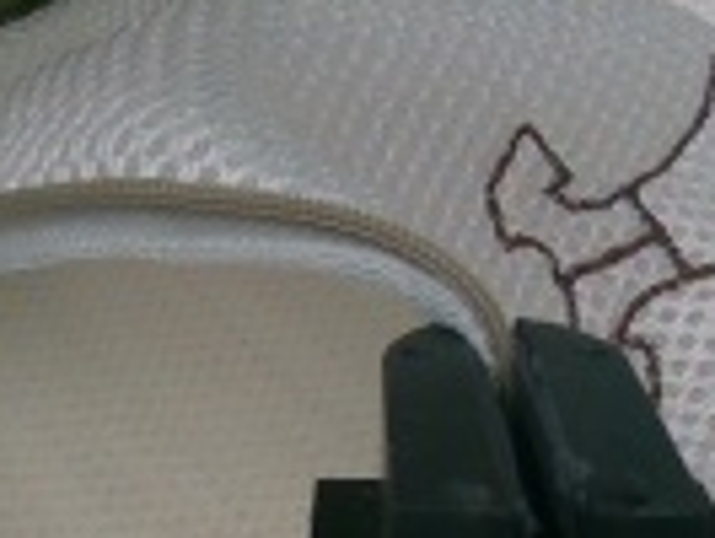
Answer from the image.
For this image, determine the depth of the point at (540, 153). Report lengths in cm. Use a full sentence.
The picture puts the point at (540, 153) at a depth of 18.4 cm.
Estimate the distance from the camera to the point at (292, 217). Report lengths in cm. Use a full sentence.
The camera's distance to the point at (292, 217) comes out to 15.4 cm.
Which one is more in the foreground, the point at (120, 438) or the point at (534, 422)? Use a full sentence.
For the point at (120, 438) versus the point at (534, 422), closer to the camera is the point at (534, 422).
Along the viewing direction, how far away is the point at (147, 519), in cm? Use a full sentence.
The point at (147, 519) has a depth from the camera of 21.5 cm.
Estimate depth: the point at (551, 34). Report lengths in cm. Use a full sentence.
The z-distance from the camera to the point at (551, 34) is 19.8 cm.
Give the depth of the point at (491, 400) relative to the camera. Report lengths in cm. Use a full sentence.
Measured from the camera, the point at (491, 400) is 9.2 cm away.
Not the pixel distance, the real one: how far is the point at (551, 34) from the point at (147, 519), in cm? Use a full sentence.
The estimated distance from the point at (147, 519) to the point at (551, 34) is 11.2 cm.
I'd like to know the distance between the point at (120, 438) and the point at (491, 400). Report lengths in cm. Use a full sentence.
The point at (491, 400) lies at a distance from the point at (120, 438) of about 14.6 cm.
